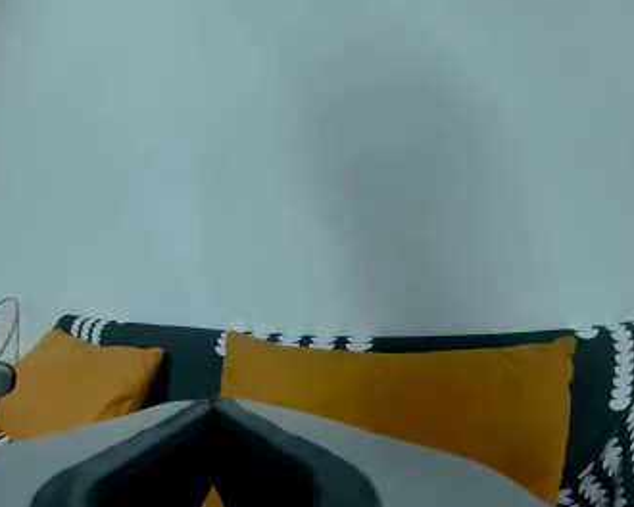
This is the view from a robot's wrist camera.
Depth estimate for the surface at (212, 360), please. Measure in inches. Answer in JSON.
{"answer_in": 22.0}

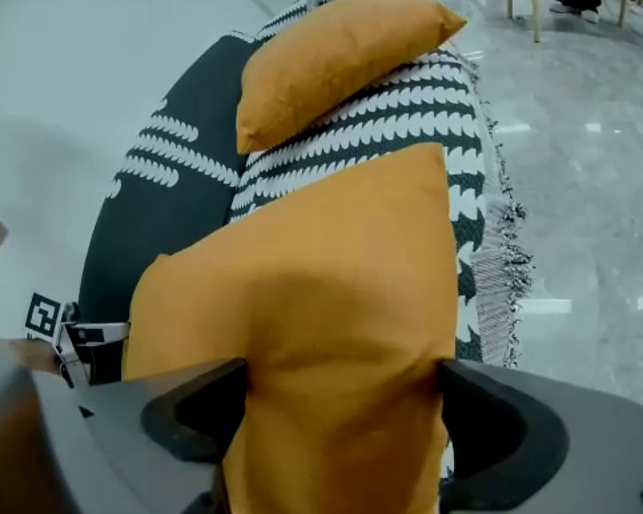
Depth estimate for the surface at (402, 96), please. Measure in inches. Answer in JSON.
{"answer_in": 9.3}

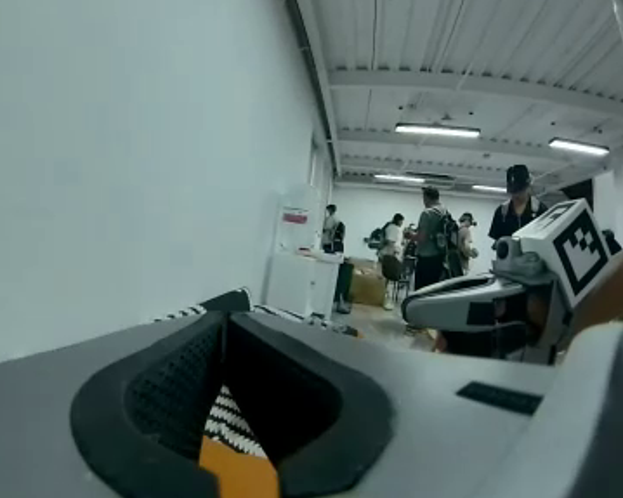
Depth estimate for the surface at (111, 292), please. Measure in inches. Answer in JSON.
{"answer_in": 22.5}

